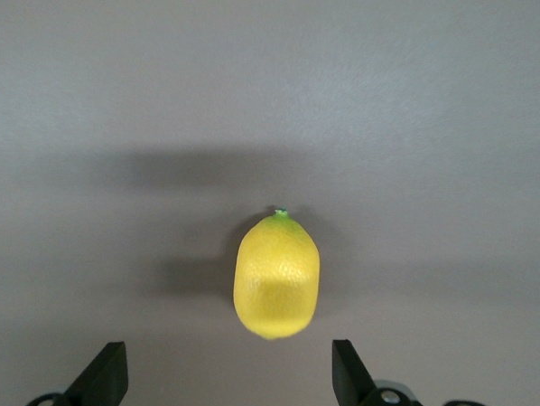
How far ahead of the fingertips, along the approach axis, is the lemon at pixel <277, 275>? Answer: 7.1 cm.
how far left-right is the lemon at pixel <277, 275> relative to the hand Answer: Right 2.8 cm.
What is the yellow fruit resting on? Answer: The yellow fruit is resting on a plain grey surface.
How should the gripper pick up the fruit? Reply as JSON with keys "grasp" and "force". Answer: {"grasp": "across the narrower middle, from both sides", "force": "gentle but firm"}
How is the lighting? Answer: Dim, with soft shadows
